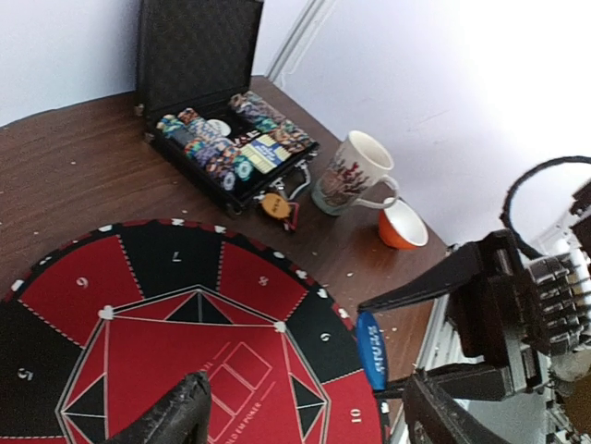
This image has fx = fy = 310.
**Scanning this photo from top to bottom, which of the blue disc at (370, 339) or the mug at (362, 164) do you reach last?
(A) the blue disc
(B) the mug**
A

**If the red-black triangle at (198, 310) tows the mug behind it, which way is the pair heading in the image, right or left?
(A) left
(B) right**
A

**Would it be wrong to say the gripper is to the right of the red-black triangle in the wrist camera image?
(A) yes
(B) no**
B

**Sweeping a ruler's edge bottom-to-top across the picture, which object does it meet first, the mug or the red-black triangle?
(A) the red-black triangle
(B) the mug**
A

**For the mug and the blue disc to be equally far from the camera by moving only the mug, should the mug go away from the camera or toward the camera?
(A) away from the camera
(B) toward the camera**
B

